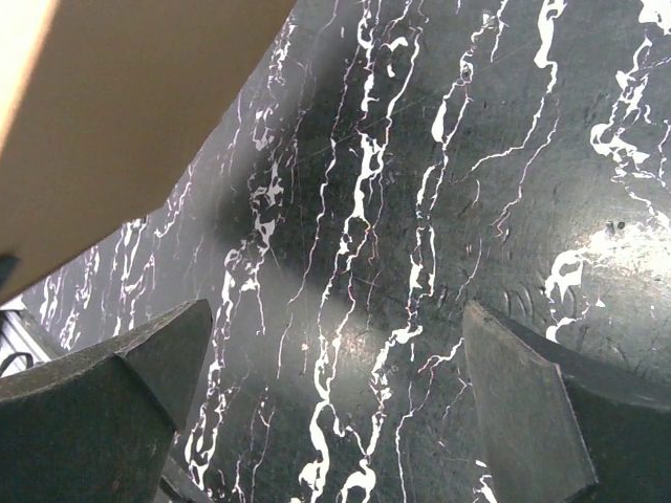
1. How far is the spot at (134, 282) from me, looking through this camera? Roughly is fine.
543 millimeters
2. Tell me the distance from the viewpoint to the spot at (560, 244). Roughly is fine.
236 millimeters
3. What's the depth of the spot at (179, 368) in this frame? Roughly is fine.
126 millimeters
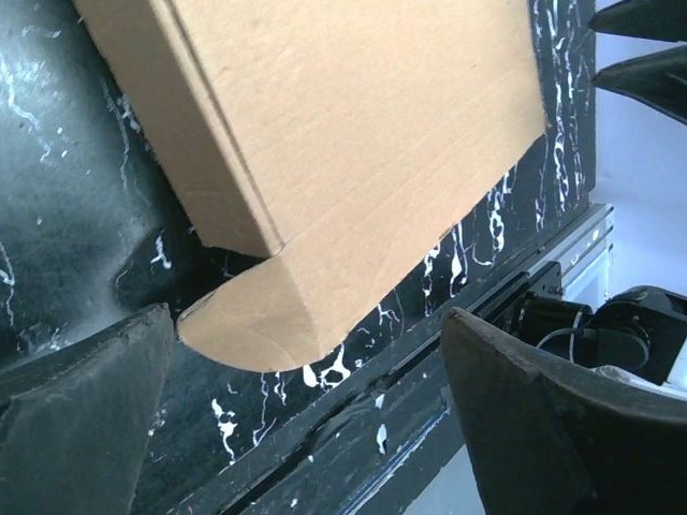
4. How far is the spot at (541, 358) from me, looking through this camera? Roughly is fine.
102 millimeters
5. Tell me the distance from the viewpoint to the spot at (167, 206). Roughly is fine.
218 millimeters
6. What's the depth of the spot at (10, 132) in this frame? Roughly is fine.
169 millimeters
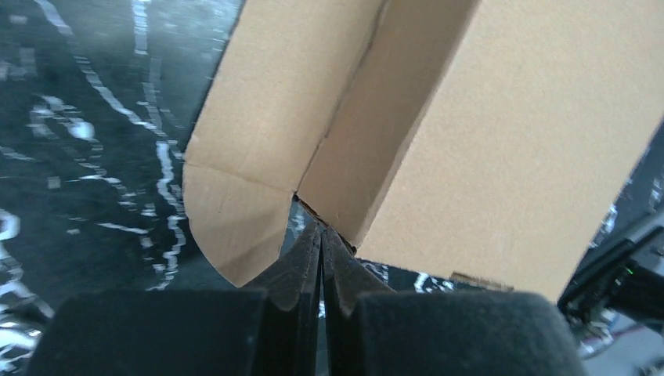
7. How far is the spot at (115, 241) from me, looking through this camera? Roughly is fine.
149 millimeters
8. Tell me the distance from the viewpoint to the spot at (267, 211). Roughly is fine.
178 millimeters
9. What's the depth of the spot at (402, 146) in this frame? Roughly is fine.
135 millimeters
